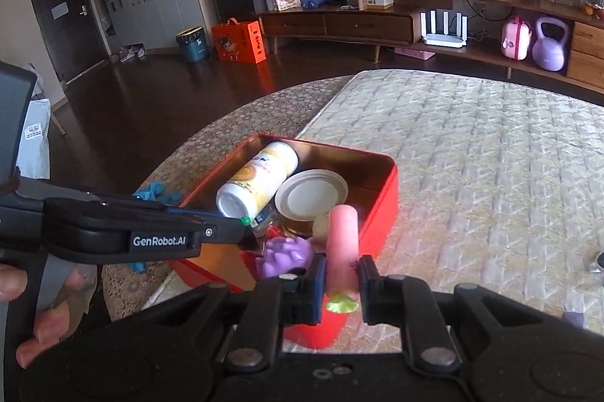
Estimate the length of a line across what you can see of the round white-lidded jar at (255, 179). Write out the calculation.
Actual span ~ 4.3 cm
Edges: (243, 166), (272, 197)
Apparent span = sqrt((272 - 243)**2 + (197 - 166)**2) = 42 px
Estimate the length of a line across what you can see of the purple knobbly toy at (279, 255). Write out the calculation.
Actual span ~ 4.8 cm
Edges: (255, 261), (312, 249)
Apparent span = sqrt((312 - 255)**2 + (261 - 249)**2) = 58 px
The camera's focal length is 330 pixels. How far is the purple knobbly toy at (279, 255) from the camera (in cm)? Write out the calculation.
Distance = focal length * actual span / apparent span = 330 * 4.8 / 58 = 27.3 cm
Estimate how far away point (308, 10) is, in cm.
185.3
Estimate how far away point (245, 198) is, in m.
0.295
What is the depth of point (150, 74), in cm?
262.9
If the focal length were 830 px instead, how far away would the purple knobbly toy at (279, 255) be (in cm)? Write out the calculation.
Distance = focal length * actual span / apparent span = 830 * 4.8 / 58 = 68.7 cm
